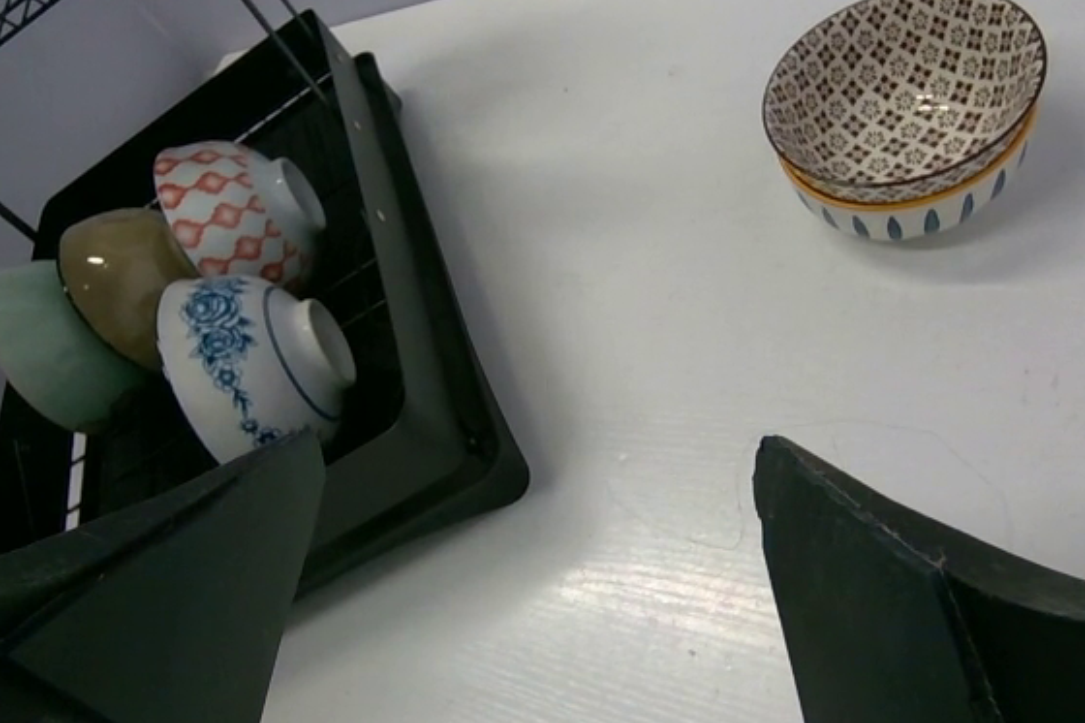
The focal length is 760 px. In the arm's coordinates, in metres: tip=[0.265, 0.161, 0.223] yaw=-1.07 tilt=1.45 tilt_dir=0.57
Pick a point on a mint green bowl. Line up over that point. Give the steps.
Mint green bowl: pixel (31, 344)
Where the gripper would land: (790, 651)
Offset right in the picture ≈ -0.369 m
Offset up in the picture ≈ 0.170 m
Picture right, in the arm's axes = (cos(yaw), sin(yaw)) = (cos(-1.07), sin(-1.07)) = (0.480, -0.877)
Picture up, in the arm's axes = (-sin(yaw), cos(yaw)) = (0.877, 0.480)
Move = offset right × picture right + offset up × picture up = -0.369 × (0.480, -0.877) + 0.170 × (0.877, 0.480) = (-0.028, 0.405) m
New position = tip + move = (0.265, 0.161) + (-0.028, 0.405) = (0.237, 0.566) m
Distance to move = √((-0.028)² + 0.405²) = 0.406 m
Lined up before moving (within 0.02 m)? 0.406 ≥ 0.02, so no
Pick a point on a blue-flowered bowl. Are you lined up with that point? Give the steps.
Blue-flowered bowl: pixel (245, 363)
Where the gripper would land: (790, 651)
Offset right in the picture ≈ -0.192 m
Offset up in the picture ≈ 0.114 m
Picture right, in the arm's axes = (cos(yaw), sin(yaw)) = (cos(-1.07), sin(-1.07)) = (0.480, -0.877)
Picture up, in the arm's axes = (-sin(yaw), cos(yaw)) = (0.877, 0.480)
Move = offset right × picture right + offset up × picture up = -0.192 × (0.480, -0.877) + 0.114 × (0.877, 0.480) = (0.008, 0.223) m
New position = tip + move = (0.265, 0.161) + (0.008, 0.223) = (0.273, 0.384) m
Distance to move = √(0.008² + 0.223²) = 0.223 m
Lined up (within 0.02 m)? 0.223 ≥ 0.02, so no
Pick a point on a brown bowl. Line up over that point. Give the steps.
Brown bowl: pixel (119, 256)
Where the gripper would land: (790, 651)
Offset right in the picture ≈ -0.316 m
Offset up in the picture ≈ 0.215 m
Picture right, in the arm's axes = (cos(yaw), sin(yaw)) = (cos(-1.07), sin(-1.07)) = (0.480, -0.877)
Picture up, in the arm's axes = (-sin(yaw), cos(yaw)) = (0.877, 0.480)
Move = offset right × picture right + offset up × picture up = -0.316 × (0.480, -0.877) + 0.215 × (0.877, 0.480) = (0.037, 0.380) m
New position = tip + move = (0.265, 0.161) + (0.037, 0.380) = (0.302, 0.541) m
Distance to move = √(0.037² + 0.380²) = 0.382 m
Lined up before moving (within 0.02 m)? 0.382 ≥ 0.02, so no
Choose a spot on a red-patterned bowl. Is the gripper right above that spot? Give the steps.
Red-patterned bowl: pixel (225, 208)
Where the gripper would land: (790, 651)
Offset right in the picture ≈ -0.241 m
Offset up in the picture ≈ 0.226 m
Picture right, in the arm's axes = (cos(yaw), sin(yaw)) = (cos(-1.07), sin(-1.07)) = (0.480, -0.877)
Picture up, in the arm's axes = (-sin(yaw), cos(yaw)) = (0.877, 0.480)
Move = offset right × picture right + offset up × picture up = -0.241 × (0.480, -0.877) + 0.226 × (0.877, 0.480) = (0.083, 0.320) m
New position = tip + move = (0.265, 0.161) + (0.083, 0.320) = (0.348, 0.481) m
Distance to move = √(0.083² + 0.320²) = 0.331 m
Lined up (within 0.02 m)? 0.331 ≥ 0.02, so no
